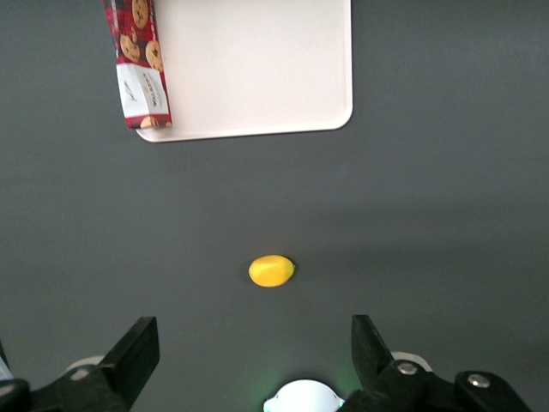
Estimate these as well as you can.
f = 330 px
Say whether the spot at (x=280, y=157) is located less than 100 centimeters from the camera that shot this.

yes

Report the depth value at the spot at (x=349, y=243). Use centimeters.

about 62.3 centimeters

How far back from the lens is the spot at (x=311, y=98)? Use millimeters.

about 560 millimeters

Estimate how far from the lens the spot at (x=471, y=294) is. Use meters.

about 0.633 meters

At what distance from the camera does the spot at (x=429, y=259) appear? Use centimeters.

about 62.0 centimeters

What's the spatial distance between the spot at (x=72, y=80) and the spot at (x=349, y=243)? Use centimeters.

about 57.6 centimeters

